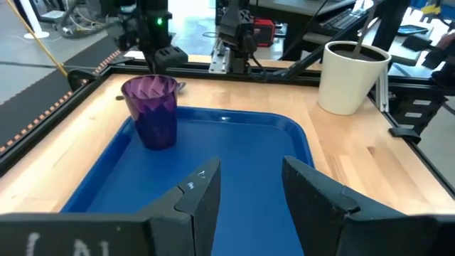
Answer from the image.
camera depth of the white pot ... 47 cm
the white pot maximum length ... 16 cm
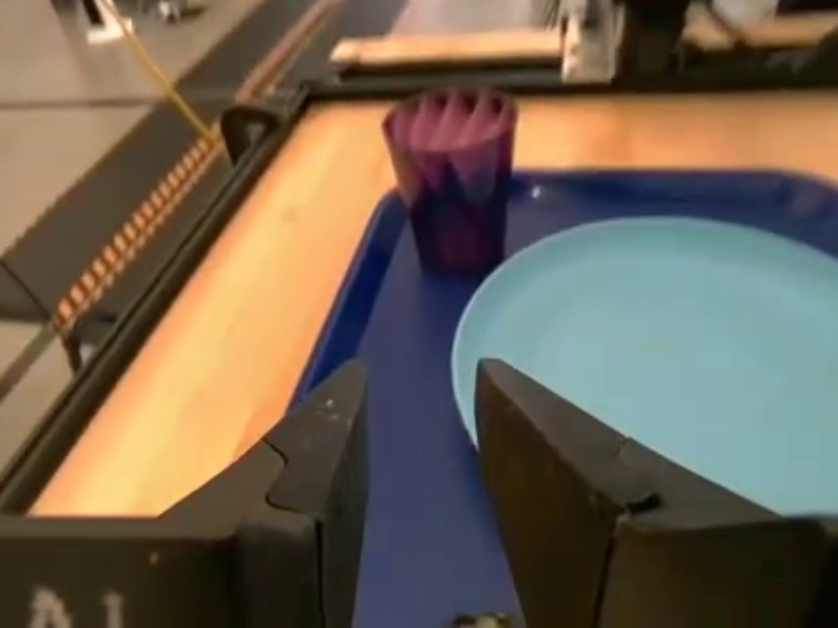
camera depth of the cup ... 40 cm
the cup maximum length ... 13 cm
